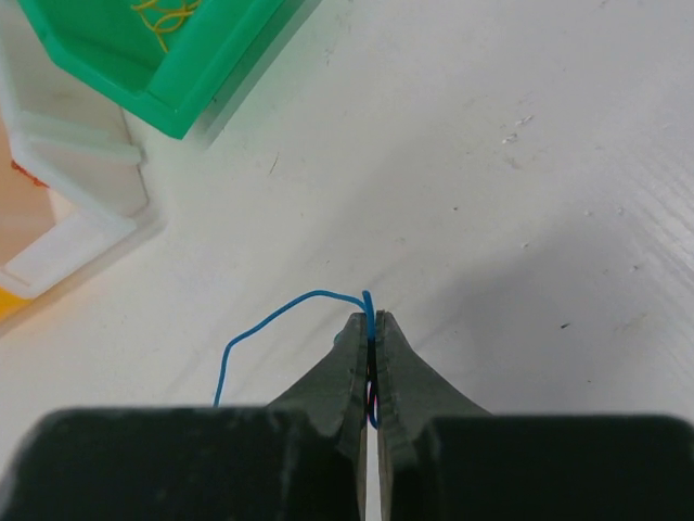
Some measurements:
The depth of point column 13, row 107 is 25.9 centimeters.
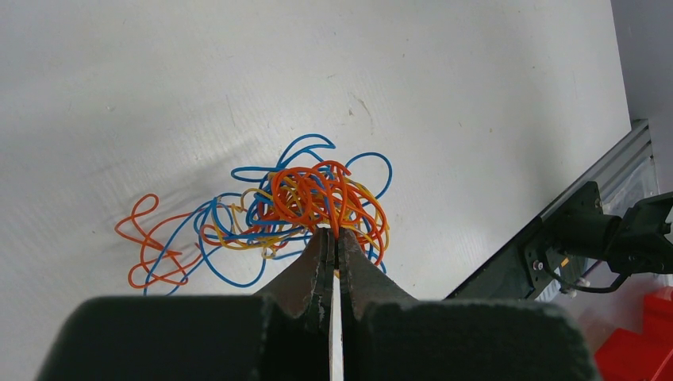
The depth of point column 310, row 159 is 30.7 centimeters.
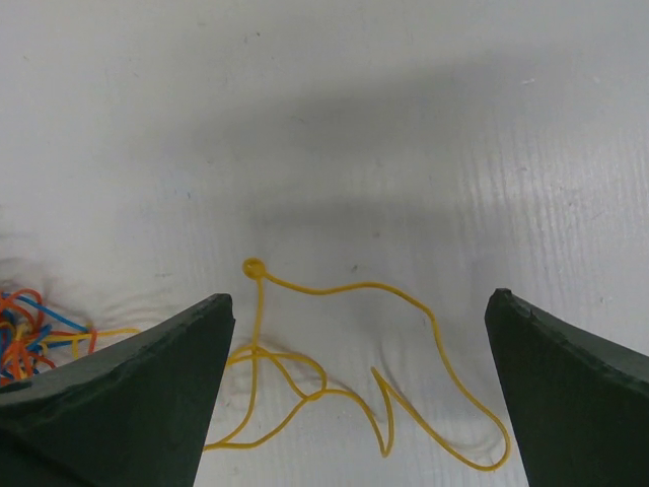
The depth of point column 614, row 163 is 15.5 centimeters.
